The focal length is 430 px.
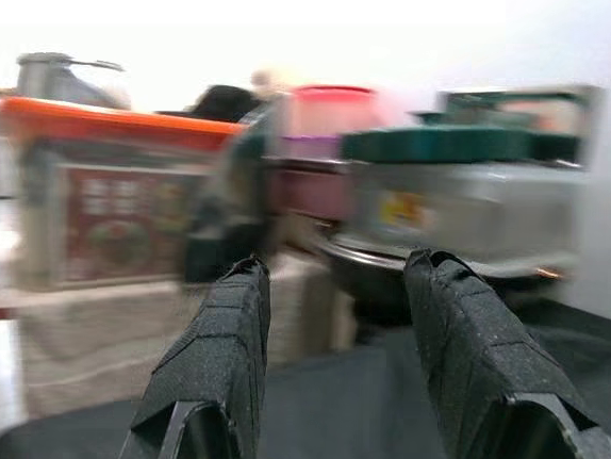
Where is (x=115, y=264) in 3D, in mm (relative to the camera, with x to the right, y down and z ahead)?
(-312, 57, 702)

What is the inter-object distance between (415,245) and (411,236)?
15 millimetres

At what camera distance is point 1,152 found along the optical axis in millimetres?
675

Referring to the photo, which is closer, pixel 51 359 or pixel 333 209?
pixel 51 359

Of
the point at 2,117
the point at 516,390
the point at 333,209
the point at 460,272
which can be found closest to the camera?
the point at 516,390

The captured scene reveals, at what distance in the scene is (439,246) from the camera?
2.104 feet

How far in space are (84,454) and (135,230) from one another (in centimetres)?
43.2

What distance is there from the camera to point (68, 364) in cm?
64.9

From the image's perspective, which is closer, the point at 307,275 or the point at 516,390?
the point at 516,390

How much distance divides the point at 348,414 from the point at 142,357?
45.0cm

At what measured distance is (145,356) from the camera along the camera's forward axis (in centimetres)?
70.9

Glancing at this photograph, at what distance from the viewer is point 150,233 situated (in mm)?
720

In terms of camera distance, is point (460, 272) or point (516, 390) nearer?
point (516, 390)

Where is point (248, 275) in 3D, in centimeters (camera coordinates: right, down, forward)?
(-1.2, 1.0, 9.0)

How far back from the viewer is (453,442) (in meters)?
0.07

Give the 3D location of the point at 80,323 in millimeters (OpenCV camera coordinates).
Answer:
(-343, 142, 650)

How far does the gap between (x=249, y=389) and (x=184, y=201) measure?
0.70m

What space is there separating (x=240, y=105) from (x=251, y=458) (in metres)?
0.86

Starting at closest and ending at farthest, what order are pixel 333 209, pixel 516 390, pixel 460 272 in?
pixel 516 390 → pixel 460 272 → pixel 333 209

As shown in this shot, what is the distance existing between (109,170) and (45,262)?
176 mm

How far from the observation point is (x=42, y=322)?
623 mm

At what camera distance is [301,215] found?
3.121ft

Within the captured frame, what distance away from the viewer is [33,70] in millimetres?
1125
